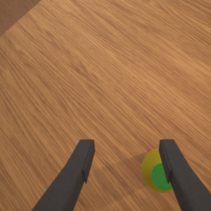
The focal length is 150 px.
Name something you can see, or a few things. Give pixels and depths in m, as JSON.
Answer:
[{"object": "bottle", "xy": [156, 172], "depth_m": 0.179}]

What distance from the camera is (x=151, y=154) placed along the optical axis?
0.227 metres

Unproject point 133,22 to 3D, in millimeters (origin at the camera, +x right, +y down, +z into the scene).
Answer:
(85, -251, 449)

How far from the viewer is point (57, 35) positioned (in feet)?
1.700

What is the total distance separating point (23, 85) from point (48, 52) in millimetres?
129

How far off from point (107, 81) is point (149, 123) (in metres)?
0.163

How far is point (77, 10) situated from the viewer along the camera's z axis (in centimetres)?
52.2

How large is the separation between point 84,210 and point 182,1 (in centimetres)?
61.0

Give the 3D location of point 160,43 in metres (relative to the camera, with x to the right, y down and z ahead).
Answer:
(0.155, -0.172, 0.404)

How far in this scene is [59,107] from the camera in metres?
0.444

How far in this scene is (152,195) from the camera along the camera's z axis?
0.319 metres

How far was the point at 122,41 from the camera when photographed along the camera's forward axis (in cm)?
44.1

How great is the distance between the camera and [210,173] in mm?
294

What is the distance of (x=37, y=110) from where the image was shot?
463mm
